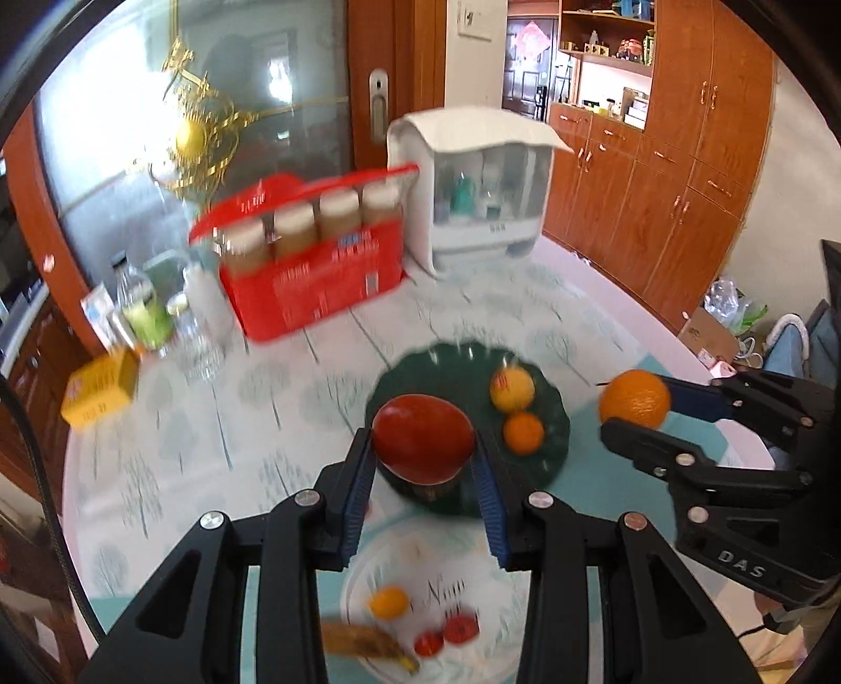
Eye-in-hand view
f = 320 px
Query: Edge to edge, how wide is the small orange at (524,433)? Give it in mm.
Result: It's about 47 millimeters across.
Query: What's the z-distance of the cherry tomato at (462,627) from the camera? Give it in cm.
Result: The depth is 21.0 centimeters.
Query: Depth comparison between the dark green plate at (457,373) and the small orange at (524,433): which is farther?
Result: The dark green plate lies farther out.
